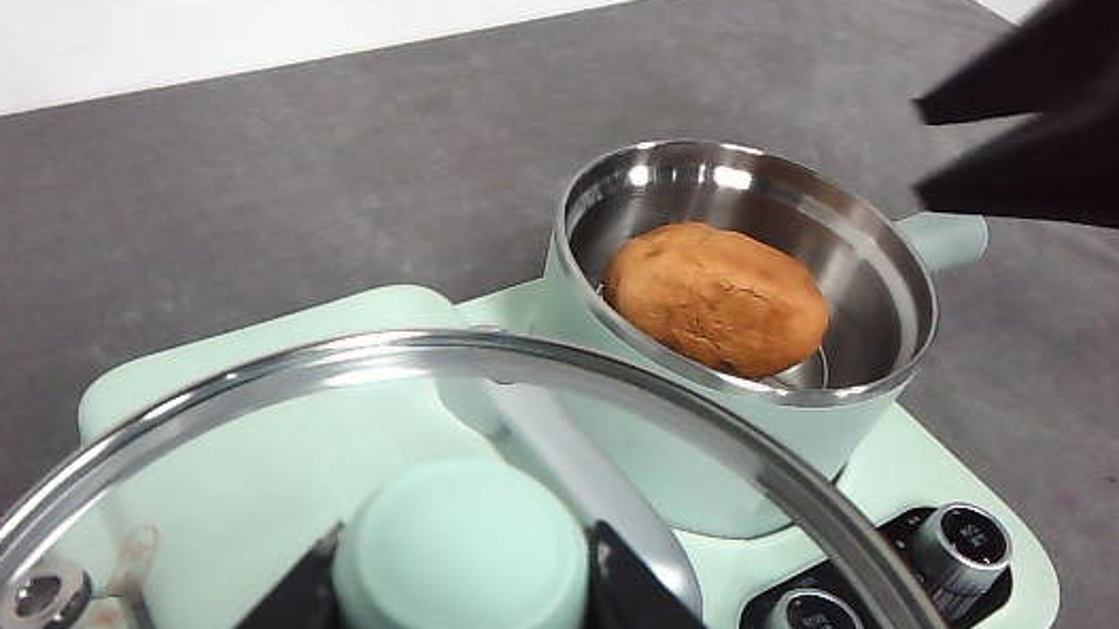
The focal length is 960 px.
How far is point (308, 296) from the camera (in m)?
0.55
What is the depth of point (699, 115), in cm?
73.5
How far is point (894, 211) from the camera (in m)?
0.68
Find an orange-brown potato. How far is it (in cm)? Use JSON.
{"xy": [718, 298], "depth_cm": 39.4}
